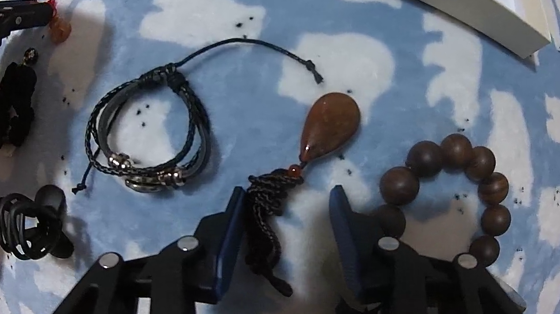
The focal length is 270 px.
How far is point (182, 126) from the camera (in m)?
0.13
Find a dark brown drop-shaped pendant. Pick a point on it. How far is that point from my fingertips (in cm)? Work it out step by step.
Where the fingertips would meet: at (288, 196), depth ≈ 12.9 cm
Dark brown drop-shaped pendant: at (331, 125), depth ≈ 12.4 cm
Ahead = object depth − fingertip depth = 12.4 − 12.9 = -0.5 cm
Right of the fingertips ≈ 1.9 cm
Down from the fingertips ≈ -3.5 cm
Total distance = √(ahead² + right² + down²) = √((-0.5)² + 1.9² + (-3.5)²) = 4.0 cm
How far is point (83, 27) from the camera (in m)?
0.14
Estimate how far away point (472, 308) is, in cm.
4.2
